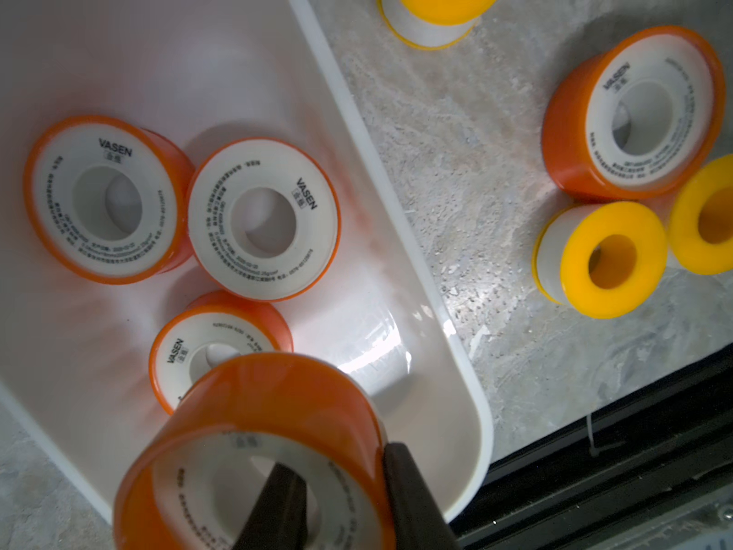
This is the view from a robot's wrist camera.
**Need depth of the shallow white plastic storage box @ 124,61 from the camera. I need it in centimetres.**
14.6

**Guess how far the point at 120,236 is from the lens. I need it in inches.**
5.6

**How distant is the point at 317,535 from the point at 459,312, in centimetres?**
14.0

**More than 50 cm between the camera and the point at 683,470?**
no

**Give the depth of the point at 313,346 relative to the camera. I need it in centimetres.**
18.4

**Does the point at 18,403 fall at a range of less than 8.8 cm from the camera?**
no

